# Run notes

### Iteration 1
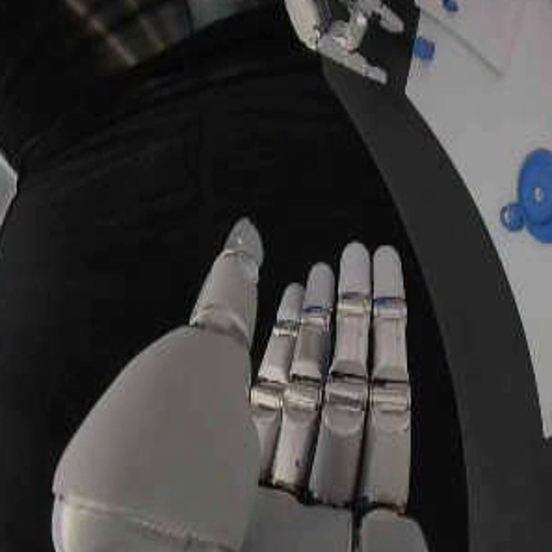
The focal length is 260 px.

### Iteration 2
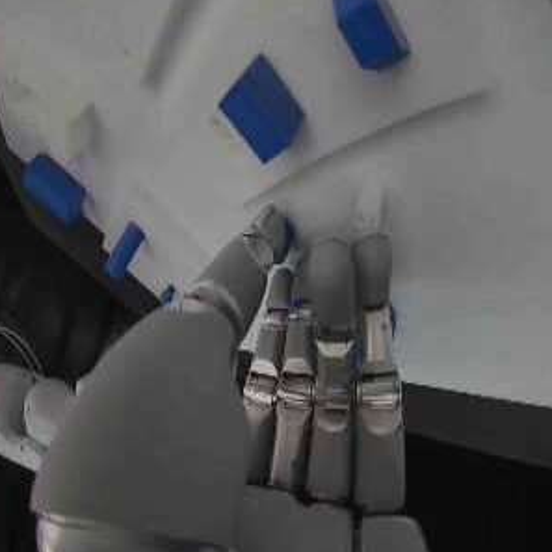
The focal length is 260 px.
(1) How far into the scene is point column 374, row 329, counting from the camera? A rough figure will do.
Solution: Roughly 10 cm from the viewpoint.
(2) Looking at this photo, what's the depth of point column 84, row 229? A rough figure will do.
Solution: Estimated at 29 cm.
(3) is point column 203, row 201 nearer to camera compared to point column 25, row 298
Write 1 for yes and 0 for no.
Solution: 1
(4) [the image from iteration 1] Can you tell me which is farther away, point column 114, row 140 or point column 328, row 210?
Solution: Point column 114, row 140 sits farther back.
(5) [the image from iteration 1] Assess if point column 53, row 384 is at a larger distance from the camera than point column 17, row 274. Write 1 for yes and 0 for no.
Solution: 0
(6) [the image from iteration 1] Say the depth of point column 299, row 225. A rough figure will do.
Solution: About 79 cm.
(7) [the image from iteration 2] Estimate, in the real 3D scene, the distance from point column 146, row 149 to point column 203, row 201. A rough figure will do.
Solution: About 4 cm.
